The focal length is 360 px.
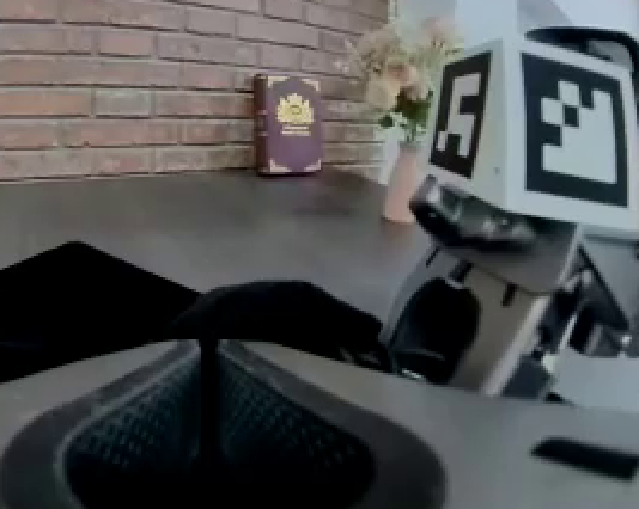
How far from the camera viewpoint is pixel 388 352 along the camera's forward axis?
0.226 meters

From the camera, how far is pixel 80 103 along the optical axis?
0.514 meters

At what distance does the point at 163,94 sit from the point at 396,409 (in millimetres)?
710

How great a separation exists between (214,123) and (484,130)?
2.260 feet

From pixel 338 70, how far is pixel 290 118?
0.250m

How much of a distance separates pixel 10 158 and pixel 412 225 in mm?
718

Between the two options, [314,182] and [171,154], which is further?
[314,182]

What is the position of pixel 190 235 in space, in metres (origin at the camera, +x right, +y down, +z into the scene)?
(-0.166, -0.021, 0.454)

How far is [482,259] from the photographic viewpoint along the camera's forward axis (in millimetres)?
166

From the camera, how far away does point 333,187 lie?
77.3 centimetres

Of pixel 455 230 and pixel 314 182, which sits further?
pixel 314 182

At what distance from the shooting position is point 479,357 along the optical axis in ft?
0.499

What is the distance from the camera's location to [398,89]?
0.446 meters

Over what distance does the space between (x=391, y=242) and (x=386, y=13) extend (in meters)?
0.781

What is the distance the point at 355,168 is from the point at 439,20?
651 millimetres

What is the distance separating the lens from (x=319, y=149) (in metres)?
0.835

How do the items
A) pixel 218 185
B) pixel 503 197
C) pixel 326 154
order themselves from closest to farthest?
pixel 503 197, pixel 218 185, pixel 326 154

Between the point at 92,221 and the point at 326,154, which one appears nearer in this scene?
the point at 92,221

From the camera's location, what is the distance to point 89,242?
1.234 feet

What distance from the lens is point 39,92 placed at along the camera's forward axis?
455mm

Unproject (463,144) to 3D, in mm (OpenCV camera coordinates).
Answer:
(63, -44, 153)

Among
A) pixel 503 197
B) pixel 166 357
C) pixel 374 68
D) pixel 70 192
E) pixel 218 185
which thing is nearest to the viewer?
pixel 166 357

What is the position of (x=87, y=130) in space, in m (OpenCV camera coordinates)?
(-0.424, -0.220, 0.543)
